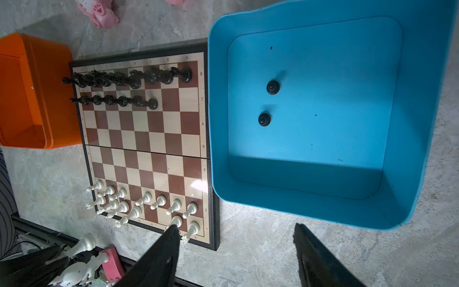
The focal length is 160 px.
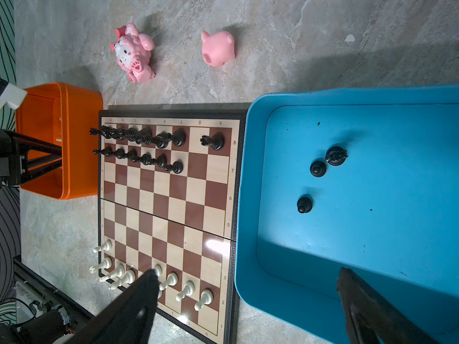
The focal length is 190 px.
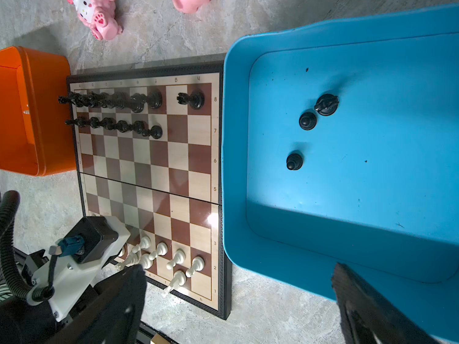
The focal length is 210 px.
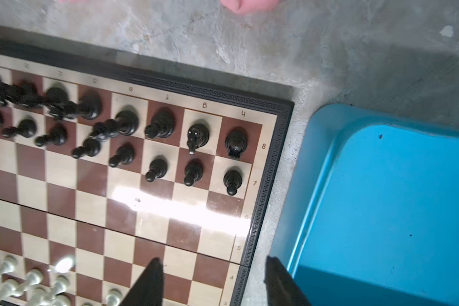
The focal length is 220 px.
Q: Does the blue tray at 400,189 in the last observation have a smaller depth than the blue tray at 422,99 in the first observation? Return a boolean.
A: false
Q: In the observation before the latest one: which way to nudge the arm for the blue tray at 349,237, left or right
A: right
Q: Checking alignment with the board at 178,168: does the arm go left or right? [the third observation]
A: left
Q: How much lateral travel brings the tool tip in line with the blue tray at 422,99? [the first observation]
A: right 5.9 in
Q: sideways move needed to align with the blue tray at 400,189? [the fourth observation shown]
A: right 6.2 in
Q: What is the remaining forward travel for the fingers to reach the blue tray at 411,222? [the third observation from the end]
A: around 2.7 in
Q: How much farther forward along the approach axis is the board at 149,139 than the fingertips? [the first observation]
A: around 6.9 in
